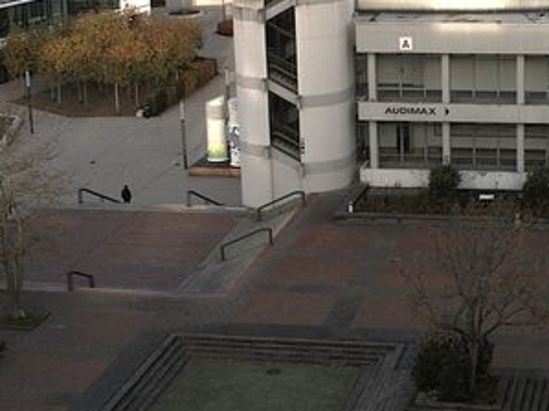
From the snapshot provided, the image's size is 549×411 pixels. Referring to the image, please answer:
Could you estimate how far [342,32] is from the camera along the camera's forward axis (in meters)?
38.3

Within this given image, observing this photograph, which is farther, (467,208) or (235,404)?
(467,208)

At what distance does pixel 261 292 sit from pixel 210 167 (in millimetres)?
13165

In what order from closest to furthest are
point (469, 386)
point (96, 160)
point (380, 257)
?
point (469, 386) → point (380, 257) → point (96, 160)

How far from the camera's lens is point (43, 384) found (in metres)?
27.5

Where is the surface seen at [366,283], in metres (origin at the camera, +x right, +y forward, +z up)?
(2.23, 31.89, -1.90)

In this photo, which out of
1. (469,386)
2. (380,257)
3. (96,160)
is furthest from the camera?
(96,160)

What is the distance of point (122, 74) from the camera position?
5529 cm

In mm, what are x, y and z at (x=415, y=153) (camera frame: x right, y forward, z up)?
(4253, 39275, 1573)

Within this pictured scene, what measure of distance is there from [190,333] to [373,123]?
38.6 feet

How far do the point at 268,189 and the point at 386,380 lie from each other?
45.8 feet

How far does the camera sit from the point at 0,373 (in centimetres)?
2821

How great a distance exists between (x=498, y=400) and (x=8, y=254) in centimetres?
1239

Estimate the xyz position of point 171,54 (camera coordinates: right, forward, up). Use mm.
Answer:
(-4383, 56064, 6469)

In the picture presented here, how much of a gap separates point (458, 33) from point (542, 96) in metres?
3.08

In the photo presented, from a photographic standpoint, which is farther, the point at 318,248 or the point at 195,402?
the point at 318,248

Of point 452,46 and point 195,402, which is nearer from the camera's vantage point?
point 195,402

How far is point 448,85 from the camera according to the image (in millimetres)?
38007

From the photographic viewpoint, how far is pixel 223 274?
109 ft

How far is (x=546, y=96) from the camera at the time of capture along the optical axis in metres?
37.5

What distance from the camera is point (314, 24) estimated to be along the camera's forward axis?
3767cm

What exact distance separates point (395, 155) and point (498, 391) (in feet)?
50.2

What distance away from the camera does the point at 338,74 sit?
38405 mm
